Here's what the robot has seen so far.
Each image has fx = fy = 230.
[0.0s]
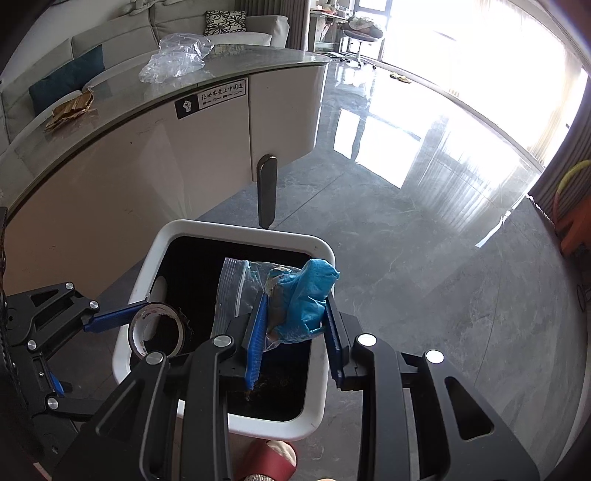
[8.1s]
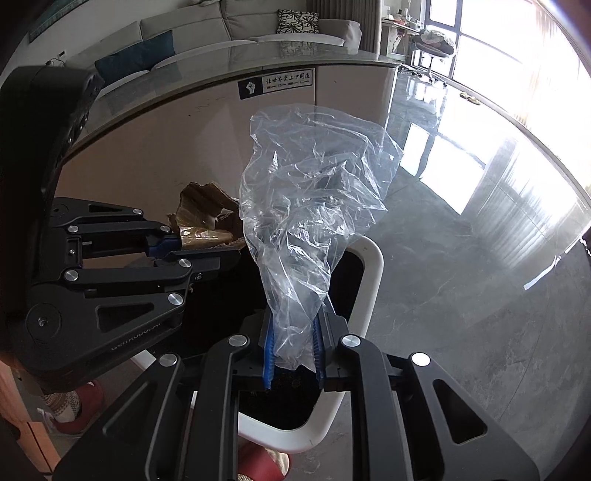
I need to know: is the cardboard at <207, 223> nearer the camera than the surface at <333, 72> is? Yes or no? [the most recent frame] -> Yes.
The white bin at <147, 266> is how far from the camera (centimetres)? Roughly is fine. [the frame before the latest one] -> 21 centimeters.
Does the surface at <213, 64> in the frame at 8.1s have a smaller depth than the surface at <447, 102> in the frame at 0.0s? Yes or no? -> Yes.
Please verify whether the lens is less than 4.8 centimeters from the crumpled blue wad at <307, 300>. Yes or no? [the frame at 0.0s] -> No.
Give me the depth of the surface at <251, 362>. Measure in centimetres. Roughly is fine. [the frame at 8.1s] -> 7 centimeters.
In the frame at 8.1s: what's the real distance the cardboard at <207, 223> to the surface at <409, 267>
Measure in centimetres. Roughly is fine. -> 50 centimeters.
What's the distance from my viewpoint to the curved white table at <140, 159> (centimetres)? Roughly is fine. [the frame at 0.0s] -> 23 centimeters.
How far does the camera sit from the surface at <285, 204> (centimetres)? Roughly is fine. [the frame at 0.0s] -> 66 centimeters.
